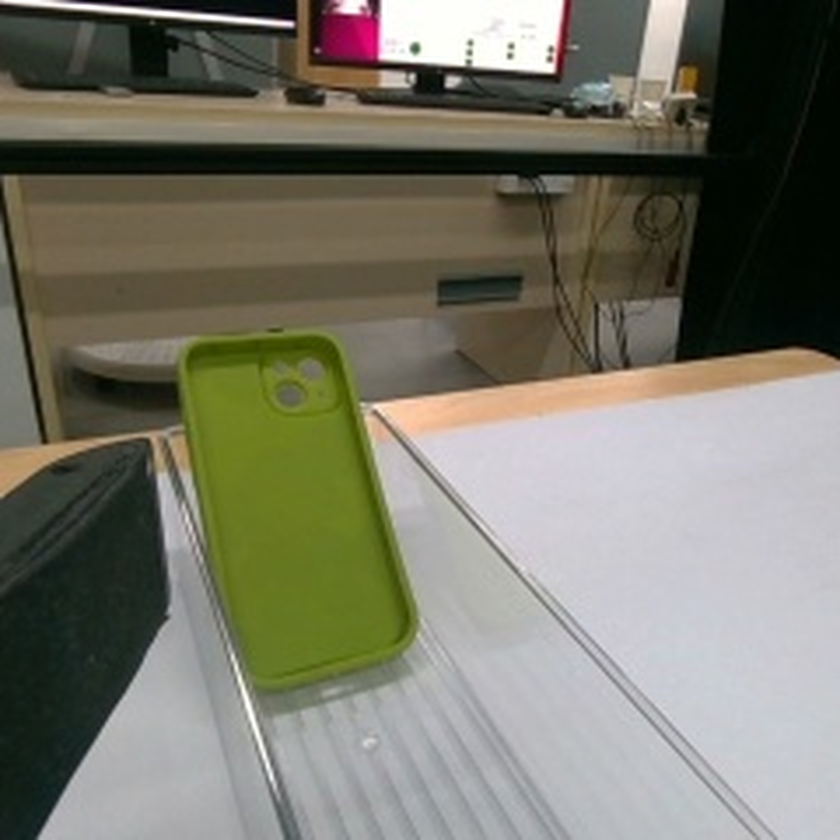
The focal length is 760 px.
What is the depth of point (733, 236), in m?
1.525
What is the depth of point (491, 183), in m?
1.595
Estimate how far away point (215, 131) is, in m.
1.307
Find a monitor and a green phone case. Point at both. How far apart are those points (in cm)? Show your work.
Monitor: pixel (484, 40), depth ≈ 175.0 cm
Green phone case: pixel (295, 519), depth ≈ 31.9 cm
Offset across the image ≈ 93.4 cm
Depth offset = 175.0 - 31.9 = 143.1 cm
Straight-line distance = √(offset across the image² + depth offset²) = √(93.4² + 143.1²) = 170.9 cm
